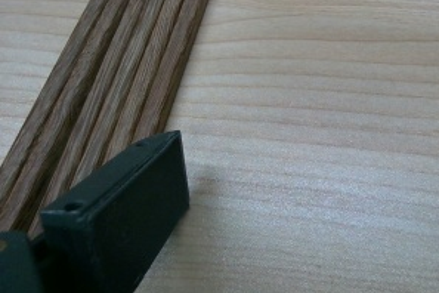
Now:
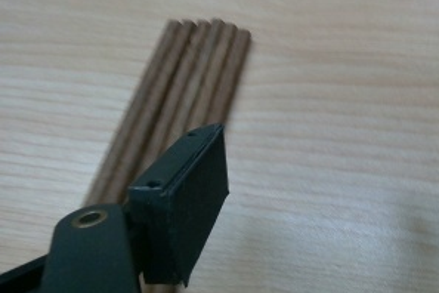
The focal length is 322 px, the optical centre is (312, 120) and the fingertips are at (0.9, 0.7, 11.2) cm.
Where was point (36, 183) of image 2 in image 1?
out of view
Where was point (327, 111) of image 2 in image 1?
[304, 73]
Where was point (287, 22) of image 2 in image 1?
out of view
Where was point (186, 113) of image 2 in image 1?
[126, 78]
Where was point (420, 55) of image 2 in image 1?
[418, 5]
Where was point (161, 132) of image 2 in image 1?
[94, 103]
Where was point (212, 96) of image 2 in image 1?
[159, 57]
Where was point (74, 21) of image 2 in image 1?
out of view
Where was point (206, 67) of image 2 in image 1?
[153, 22]
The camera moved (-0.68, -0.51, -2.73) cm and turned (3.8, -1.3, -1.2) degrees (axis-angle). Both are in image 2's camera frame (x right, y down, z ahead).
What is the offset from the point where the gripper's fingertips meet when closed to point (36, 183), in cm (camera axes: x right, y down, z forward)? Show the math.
In image 1: out of view, so can't triangulate
Depth ≈ 13.0 cm
Right of the camera ≈ -11.3 cm
Down from the camera ≈ 2.6 cm
Offset = (right, down, depth) − fingertips = (-11.3, 2.6, 13.0) − (0.9, 0.7, 11.2) = (-12.2, 1.9, 1.8) cm
Between the fingers? no
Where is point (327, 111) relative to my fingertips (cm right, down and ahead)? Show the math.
In image 1: (304, 73)
Lens distortion: small
With the camera's turn undone = (304, 73) rotated by (-3.8, 1.3, 1.2) degrees = (312, 95)
Disparity in y = 95 − 111 = -16 px
Pixels from centre = 95 − 120 = -25 px
Depth = (focal length × move down − pixels from centre × move ahead) / disparity = (322 × (-0.51) − (-25) × (-2.73)) / (-16) = (-164.22 − 68.25) / (-16) = -232.47 / (-16) = 14.5 cm
Right of the camera = (x − centre x) × depth / focal length = (327 − 312) × 14.5 / 322 = 0.7 cm
Down from the camera = (y − centre y) × depth / focal length = (111 − 120) × 14.5 / 322 = -0.4 cm
Offset = (right, down, depth) − fingertips = (0.7, -0.4, 14.5) − (0.9, 0.7, 11.2) = (-0.2, -1.1, 3.3) cm
Between the fingers? no
